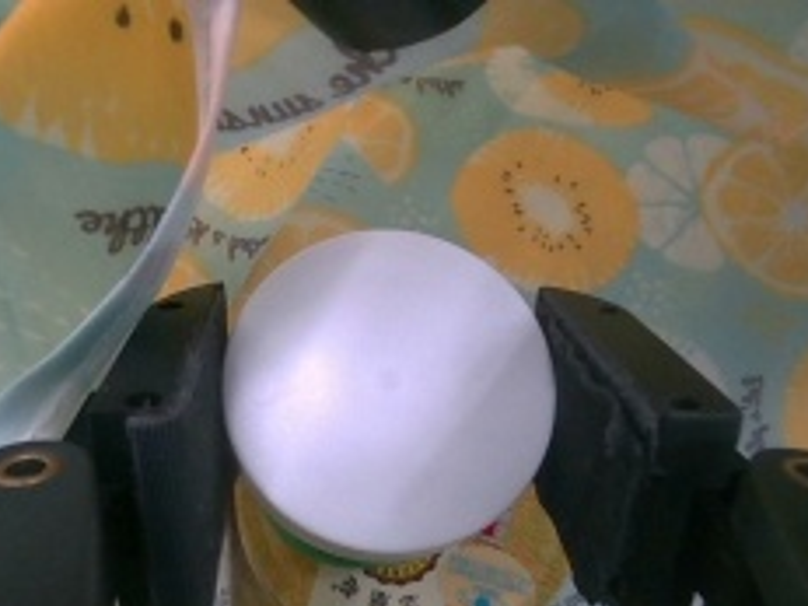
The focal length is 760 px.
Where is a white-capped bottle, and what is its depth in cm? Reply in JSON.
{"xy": [386, 394], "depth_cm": 8.4}
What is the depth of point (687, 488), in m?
0.075
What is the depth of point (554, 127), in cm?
20.2
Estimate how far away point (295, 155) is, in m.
0.196
